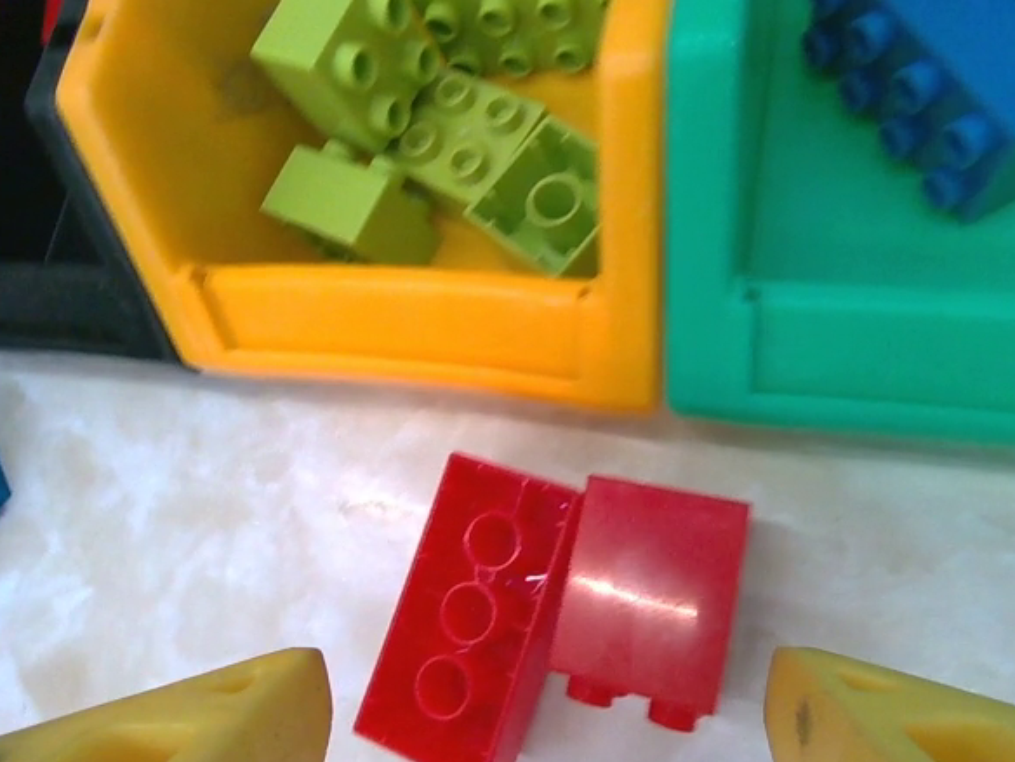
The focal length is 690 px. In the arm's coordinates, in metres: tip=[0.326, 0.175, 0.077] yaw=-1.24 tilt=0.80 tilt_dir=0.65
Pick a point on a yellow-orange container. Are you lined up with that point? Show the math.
Yellow-orange container: pixel (186, 134)
Where the gripper would land, going straight down: (606, 671)
Error right in the image ≈ -0.086 m
Error up in the image ≈ 0.115 m
Image right, in the arm's axes = (cos(yaw), sin(yaw)) = (cos(-1.24), sin(-1.24)) = (0.325, -0.946)
Image up, in the arm's axes = (-sin(yaw), cos(yaw)) = (0.946, 0.325)
Move = error right · image right + error up · image up = -0.086 · (0.325, -0.946) + 0.115 · (0.946, 0.325) = (0.081, 0.119) m
Goal = tip + move = (0.326, 0.175) + (0.081, 0.119) = (0.407, 0.294) m
Length of the move = √(0.081² + 0.119²) = 0.144 m
Lined up (within 0.02 m)? 0.144 ≥ 0.02, so no
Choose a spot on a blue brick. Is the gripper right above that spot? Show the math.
Blue brick: pixel (979, 91)
Where the gripper would land, going straight down: (606, 671)
Error right in the image ≈ 0.077 m
Error up in the image ≈ 0.104 m
Image right, in the arm's axes = (cos(yaw), sin(yaw)) = (cos(-1.24), sin(-1.24)) = (0.325, -0.946)
Image up, in the arm's axes = (-sin(yaw), cos(yaw)) = (0.946, 0.325)
Move = error right · image right + error up · image up = 0.077 · (0.325, -0.946) + 0.104 · (0.946, 0.325) = (0.123, -0.039) m
Goal = tip + move = (0.326, 0.175) + (0.123, -0.039) = (0.449, 0.136) m
Length of the move = √(0.123² + (-0.039)²) = 0.129 m
Lined up (within 0.02 m)? 0.129 ≥ 0.02, so no
